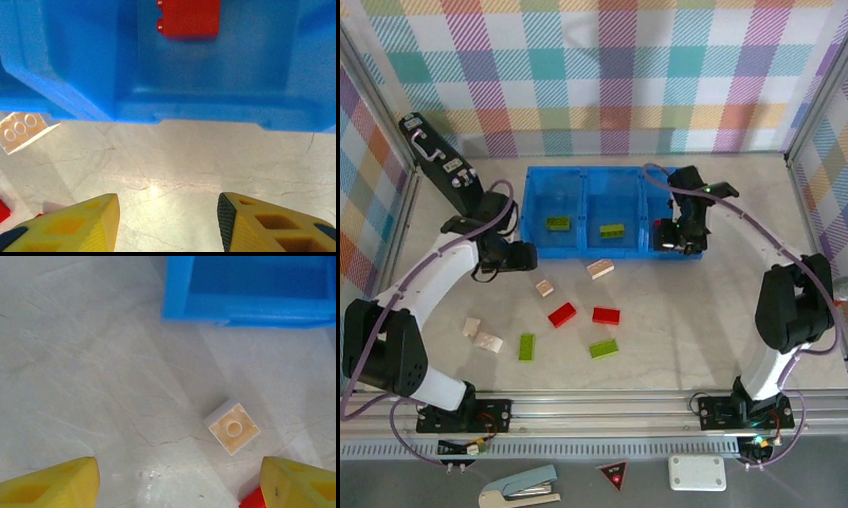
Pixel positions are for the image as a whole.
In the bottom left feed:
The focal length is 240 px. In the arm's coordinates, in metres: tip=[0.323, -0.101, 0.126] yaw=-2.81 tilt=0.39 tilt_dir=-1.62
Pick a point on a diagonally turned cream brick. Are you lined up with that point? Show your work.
Diagonally turned cream brick: at (233, 428)
Going straight down, the gripper lands at: (159, 411)
Error right in the image ≈ 0.057 m
Error up in the image ≈ -0.011 m
Image right, in the arm's axes = (cos(yaw), sin(yaw)) = (cos(-2.81), sin(-2.81)) = (-0.946, -0.326)
Image up, in the arm's axes = (-sin(yaw), cos(yaw)) = (0.326, -0.946)
Move = error right × image right + error up × image up = 0.057 × (-0.946, -0.326) + (-0.011) × (0.326, -0.946) = (-0.058, -0.008) m
Goal = tip + move = (0.323, -0.101) + (-0.058, -0.008) = (0.265, -0.109) m
Distance to move = √((-0.058)² + (-0.008)²) = 0.059 m
Lined up (within 0.02 m)? 0.059 ≥ 0.02, so no
